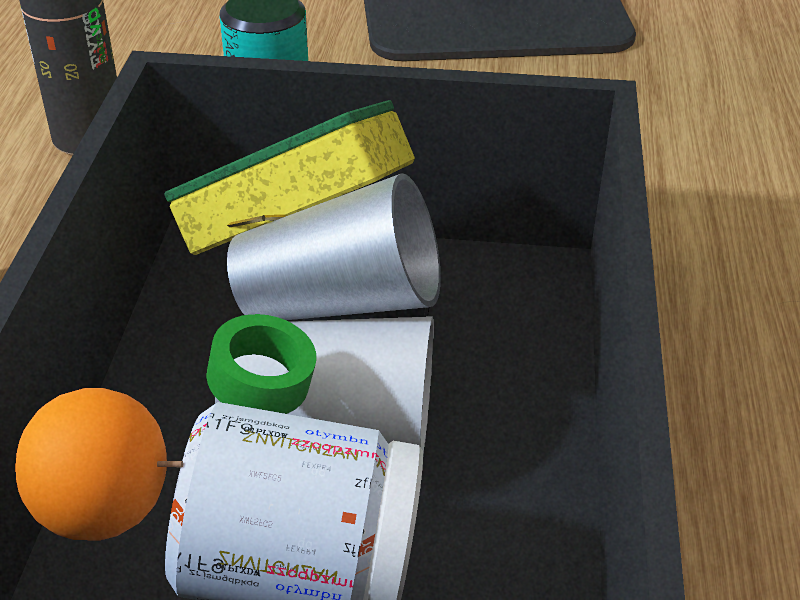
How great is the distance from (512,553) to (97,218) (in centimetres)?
28.0

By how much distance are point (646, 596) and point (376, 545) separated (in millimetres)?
106

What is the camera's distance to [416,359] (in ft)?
1.795

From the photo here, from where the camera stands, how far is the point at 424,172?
706 millimetres

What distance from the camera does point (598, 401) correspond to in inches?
24.24

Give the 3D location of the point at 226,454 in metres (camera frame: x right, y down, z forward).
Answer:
(-0.069, 0.061, 0.450)

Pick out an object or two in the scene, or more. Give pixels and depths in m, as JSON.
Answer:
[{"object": "jar", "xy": [291, 509], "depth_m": 0.443}, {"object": "sponge", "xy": [291, 175], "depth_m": 0.577}]

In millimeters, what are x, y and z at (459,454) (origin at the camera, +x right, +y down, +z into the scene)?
(31, 82, 601)

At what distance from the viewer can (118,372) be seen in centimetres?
64.5

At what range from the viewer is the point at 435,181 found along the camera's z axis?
709 mm

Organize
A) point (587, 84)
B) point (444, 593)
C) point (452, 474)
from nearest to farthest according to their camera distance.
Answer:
point (444, 593) → point (452, 474) → point (587, 84)

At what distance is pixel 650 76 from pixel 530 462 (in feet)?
1.381

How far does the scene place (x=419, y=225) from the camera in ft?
1.942

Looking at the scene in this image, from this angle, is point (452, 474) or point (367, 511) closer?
point (367, 511)

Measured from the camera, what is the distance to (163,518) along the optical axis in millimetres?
568

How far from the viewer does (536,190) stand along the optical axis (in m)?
0.706

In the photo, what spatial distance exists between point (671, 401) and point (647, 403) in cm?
17.4

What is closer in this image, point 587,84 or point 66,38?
point 587,84
